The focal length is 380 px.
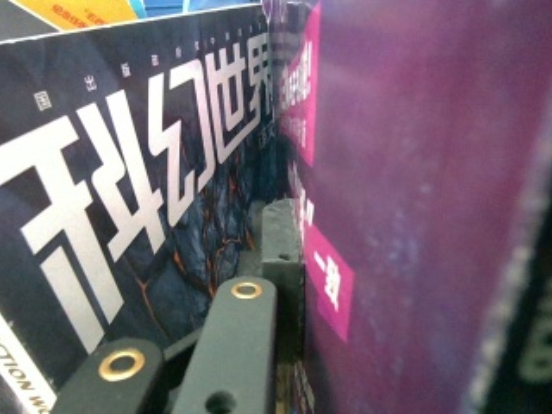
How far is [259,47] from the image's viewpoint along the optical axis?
0.593ft

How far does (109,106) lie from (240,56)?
90 millimetres

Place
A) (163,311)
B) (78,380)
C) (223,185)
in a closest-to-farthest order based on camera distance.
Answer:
(78,380) → (163,311) → (223,185)

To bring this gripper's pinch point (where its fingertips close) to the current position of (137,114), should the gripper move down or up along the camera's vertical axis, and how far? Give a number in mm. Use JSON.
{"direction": "up", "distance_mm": 28}

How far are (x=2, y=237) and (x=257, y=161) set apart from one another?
14.8 cm

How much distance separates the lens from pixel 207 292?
0.132 meters

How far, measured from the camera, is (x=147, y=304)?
0.094 meters

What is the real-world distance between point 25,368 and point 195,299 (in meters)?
0.064

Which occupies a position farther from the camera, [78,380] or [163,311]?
[163,311]

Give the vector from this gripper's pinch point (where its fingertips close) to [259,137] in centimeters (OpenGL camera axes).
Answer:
(-1.7, 4.3, -8.2)

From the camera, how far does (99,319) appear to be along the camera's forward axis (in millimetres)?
71

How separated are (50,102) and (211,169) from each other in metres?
0.074

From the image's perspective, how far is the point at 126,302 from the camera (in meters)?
0.085

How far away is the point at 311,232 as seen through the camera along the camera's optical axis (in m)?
0.091

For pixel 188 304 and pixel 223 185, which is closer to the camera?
pixel 188 304

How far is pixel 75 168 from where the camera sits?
69mm

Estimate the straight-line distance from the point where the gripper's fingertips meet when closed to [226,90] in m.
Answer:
0.067

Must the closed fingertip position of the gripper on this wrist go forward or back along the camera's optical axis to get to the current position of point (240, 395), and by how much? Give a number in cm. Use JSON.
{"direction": "back", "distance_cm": 5.6}

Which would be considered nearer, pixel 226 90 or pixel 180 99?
pixel 180 99

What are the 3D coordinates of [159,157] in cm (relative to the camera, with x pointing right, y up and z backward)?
(-3.1, 1.3, -10.0)

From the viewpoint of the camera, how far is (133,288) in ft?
0.290

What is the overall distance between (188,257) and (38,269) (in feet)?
0.200

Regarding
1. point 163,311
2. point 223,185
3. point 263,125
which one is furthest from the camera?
point 263,125

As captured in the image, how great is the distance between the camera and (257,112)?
188 millimetres

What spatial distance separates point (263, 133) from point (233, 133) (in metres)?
0.047

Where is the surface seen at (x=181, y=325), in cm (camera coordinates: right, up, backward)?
(-2.8, -3.5, -11.1)

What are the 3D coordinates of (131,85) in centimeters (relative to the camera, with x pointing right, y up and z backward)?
(-3.3, 2.8, -8.6)
